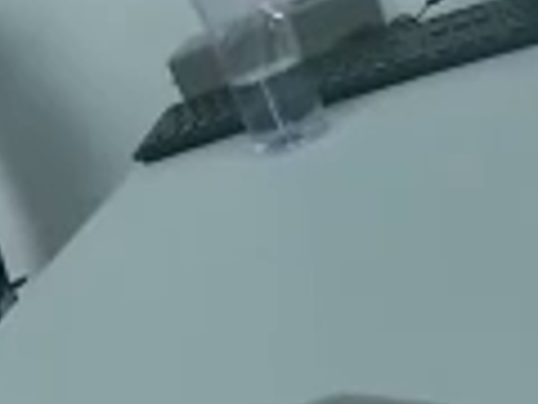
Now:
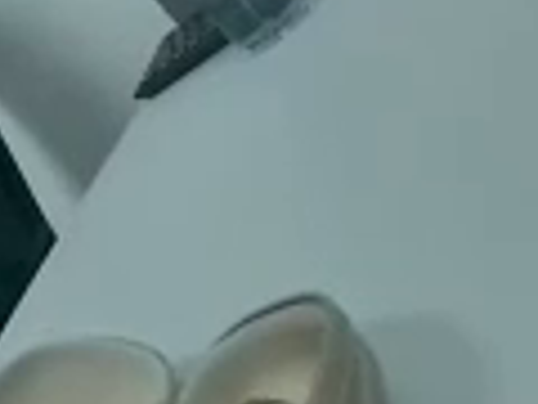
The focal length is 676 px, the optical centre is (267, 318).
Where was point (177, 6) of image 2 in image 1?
[191, 81]
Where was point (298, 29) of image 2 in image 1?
[315, 142]
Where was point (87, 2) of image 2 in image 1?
[85, 48]
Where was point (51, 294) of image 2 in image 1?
[26, 334]
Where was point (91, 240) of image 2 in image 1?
[75, 290]
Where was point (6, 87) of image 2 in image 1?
out of view
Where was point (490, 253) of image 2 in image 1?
out of view
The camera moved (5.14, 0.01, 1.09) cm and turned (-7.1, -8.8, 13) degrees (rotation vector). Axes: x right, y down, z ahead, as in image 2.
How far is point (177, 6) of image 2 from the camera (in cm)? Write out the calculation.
In image 1: (191, 81)
Lens distortion: too large to triangulate
Estimated depth ~ 70.7 cm
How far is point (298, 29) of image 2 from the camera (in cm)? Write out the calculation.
In image 1: (315, 142)
Lens distortion: too large to triangulate
Estimated depth ~ 46.5 cm
